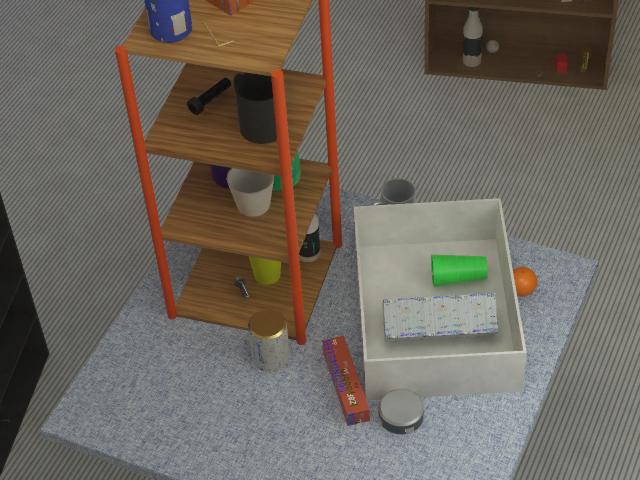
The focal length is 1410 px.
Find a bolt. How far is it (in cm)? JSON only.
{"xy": [207, 96], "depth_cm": 256.9}
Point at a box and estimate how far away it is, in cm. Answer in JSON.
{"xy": [346, 380], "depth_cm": 267.9}
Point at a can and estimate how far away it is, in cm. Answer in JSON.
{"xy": [401, 411], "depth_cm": 262.9}
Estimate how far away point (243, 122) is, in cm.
249.1
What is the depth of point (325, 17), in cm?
251.4
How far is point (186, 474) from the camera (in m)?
2.598
